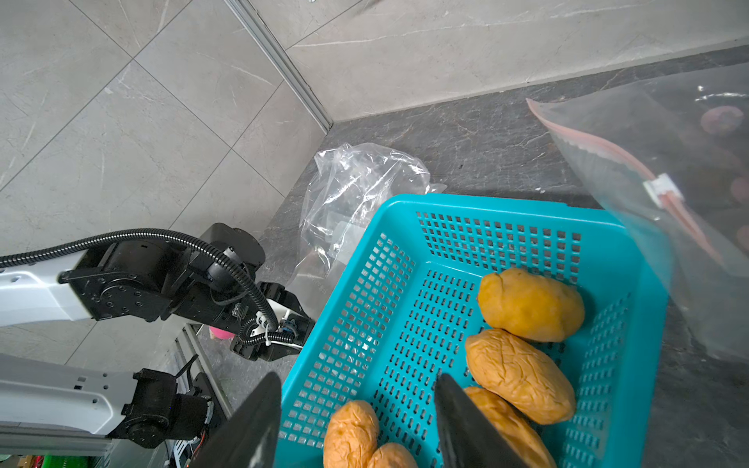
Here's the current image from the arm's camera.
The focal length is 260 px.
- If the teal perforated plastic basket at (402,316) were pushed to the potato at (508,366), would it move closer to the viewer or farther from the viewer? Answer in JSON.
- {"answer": "closer"}
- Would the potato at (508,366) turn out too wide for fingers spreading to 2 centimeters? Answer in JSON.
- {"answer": true}
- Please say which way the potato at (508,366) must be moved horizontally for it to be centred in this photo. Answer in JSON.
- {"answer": "left"}
